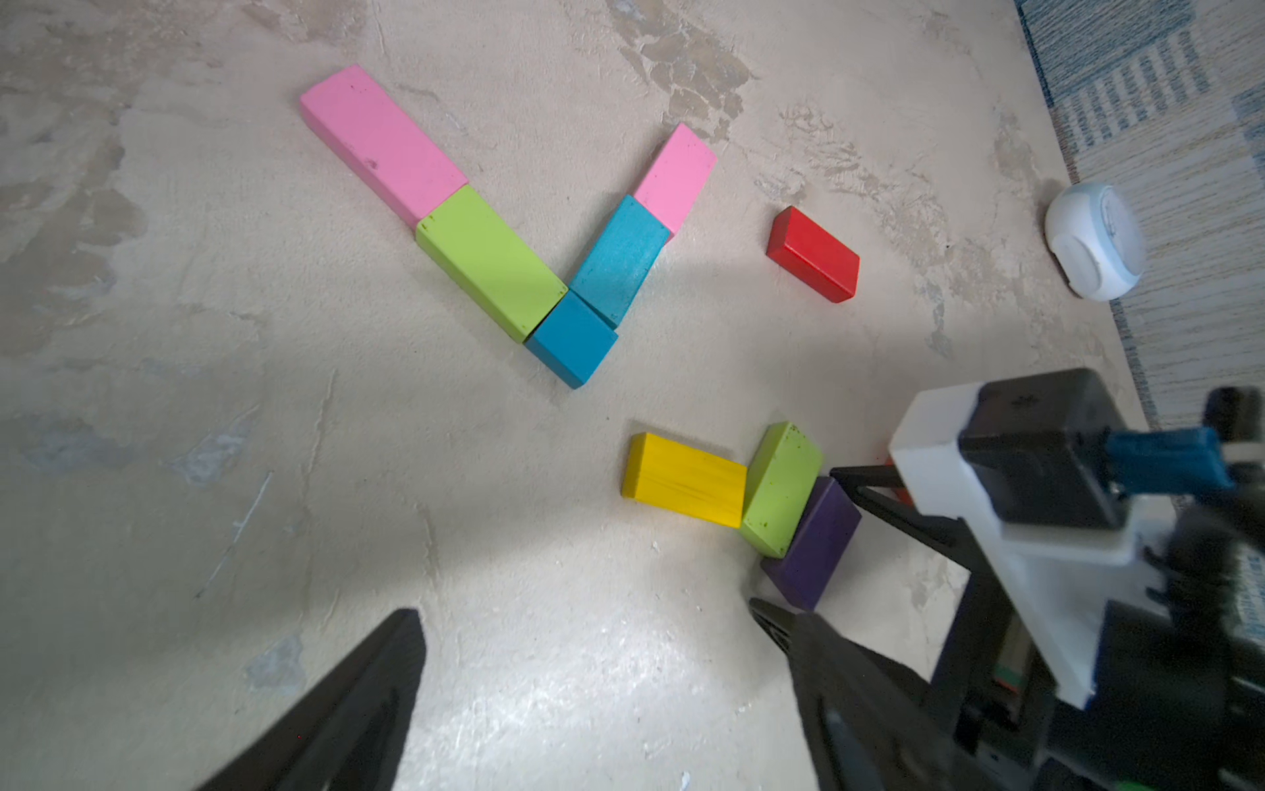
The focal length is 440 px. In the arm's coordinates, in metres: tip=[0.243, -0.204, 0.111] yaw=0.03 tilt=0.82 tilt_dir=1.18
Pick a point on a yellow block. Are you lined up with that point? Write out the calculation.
Yellow block: pixel (678, 479)
Spot straight below the gripper: (518, 576)
Offset right in the picture ~ 0.068 m
Offset up in the picture ~ 0.037 m
Picture right, in the arm's axes = (cos(yaw), sin(yaw)) = (cos(0.03), sin(0.03)) = (1.000, 0.030)
Picture up, in the arm's axes = (-sin(yaw), cos(yaw)) = (-0.030, 1.000)
Move = offset right * picture right + offset up * picture up = 0.068 * (1.000, 0.030) + 0.037 * (-0.030, 1.000) = (0.067, 0.039) m
Target = tip + move = (0.243, -0.204) + (0.067, 0.039) = (0.310, -0.165) m
Distance to move = sqrt(0.067**2 + 0.039**2) = 0.078 m
Lined up (within 0.02 m)? 0.078 >= 0.02, so no
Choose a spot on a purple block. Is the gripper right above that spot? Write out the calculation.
Purple block: pixel (801, 572)
Spot straight below the gripper: (518, 576)
Offset right in the picture ~ 0.139 m
Offset up in the picture ~ -0.004 m
Picture right, in the arm's axes = (cos(yaw), sin(yaw)) = (cos(0.03), sin(0.03)) = (1.000, 0.030)
Picture up, in the arm's axes = (-sin(yaw), cos(yaw)) = (-0.030, 1.000)
Move = offset right * picture right + offset up * picture up = 0.139 * (1.000, 0.030) + (-0.004) * (-0.030, 1.000) = (0.139, 0.000) m
Target = tip + move = (0.243, -0.204) + (0.139, 0.000) = (0.382, -0.204) m
Distance to move = sqrt(0.139**2 + 0.000**2) = 0.139 m
Lined up (within 0.02 m)? 0.139 >= 0.02, so no
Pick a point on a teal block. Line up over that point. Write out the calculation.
Teal block: pixel (613, 273)
Spot straight below the gripper: (518, 576)
Offset right in the picture ~ 0.034 m
Offset up in the picture ~ 0.126 m
Picture right, in the arm's axes = (cos(yaw), sin(yaw)) = (cos(0.03), sin(0.03)) = (1.000, 0.030)
Picture up, in the arm's axes = (-sin(yaw), cos(yaw)) = (-0.030, 1.000)
Move = offset right * picture right + offset up * picture up = 0.034 * (1.000, 0.030) + 0.126 * (-0.030, 1.000) = (0.030, 0.127) m
Target = tip + move = (0.243, -0.204) + (0.030, 0.127) = (0.273, -0.077) m
Distance to move = sqrt(0.030**2 + 0.127**2) = 0.130 m
Already lined up (within 0.02 m)? 0.130 >= 0.02, so no
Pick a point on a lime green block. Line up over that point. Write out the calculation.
Lime green block: pixel (476, 248)
Spot straight below the gripper: (518, 576)
Offset right in the picture ~ -0.028 m
Offset up in the picture ~ 0.122 m
Picture right, in the arm's axes = (cos(yaw), sin(yaw)) = (cos(0.03), sin(0.03)) = (1.000, 0.030)
Picture up, in the arm's axes = (-sin(yaw), cos(yaw)) = (-0.030, 1.000)
Move = offset right * picture right + offset up * picture up = -0.028 * (1.000, 0.030) + 0.122 * (-0.030, 1.000) = (-0.032, 0.121) m
Target = tip + move = (0.243, -0.204) + (-0.032, 0.121) = (0.211, -0.083) m
Distance to move = sqrt((-0.032)**2 + 0.121**2) = 0.125 m
Already lined up (within 0.02 m)? 0.125 >= 0.02, so no
